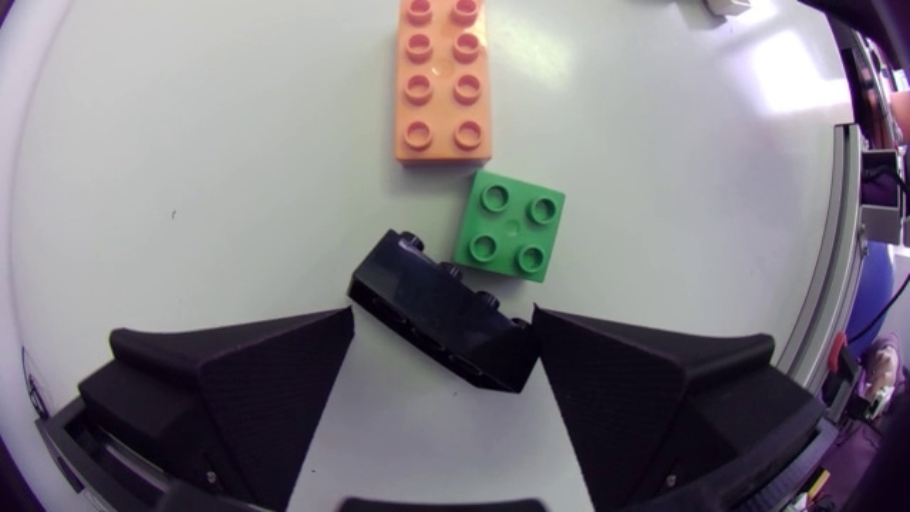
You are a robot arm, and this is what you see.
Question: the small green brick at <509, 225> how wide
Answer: ~3.2 centimeters

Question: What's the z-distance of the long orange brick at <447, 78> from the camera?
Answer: ~9.9 centimeters

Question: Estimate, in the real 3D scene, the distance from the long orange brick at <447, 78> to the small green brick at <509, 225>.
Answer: ~5.3 centimeters

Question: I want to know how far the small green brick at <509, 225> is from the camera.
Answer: ~10.3 centimeters

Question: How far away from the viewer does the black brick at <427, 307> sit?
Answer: ~9.6 centimeters

